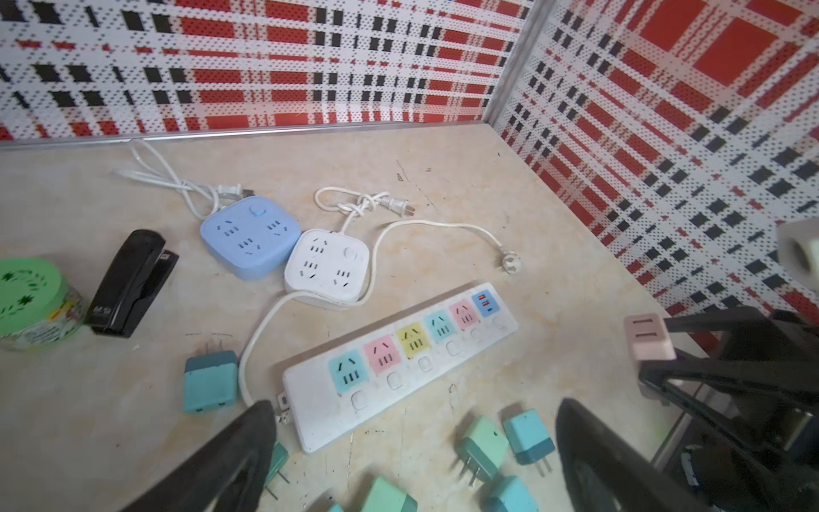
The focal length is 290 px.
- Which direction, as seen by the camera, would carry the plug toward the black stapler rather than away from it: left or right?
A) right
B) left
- B) left
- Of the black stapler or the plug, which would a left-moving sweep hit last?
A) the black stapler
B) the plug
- A) the black stapler
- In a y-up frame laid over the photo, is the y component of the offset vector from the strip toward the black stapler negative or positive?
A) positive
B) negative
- A) positive
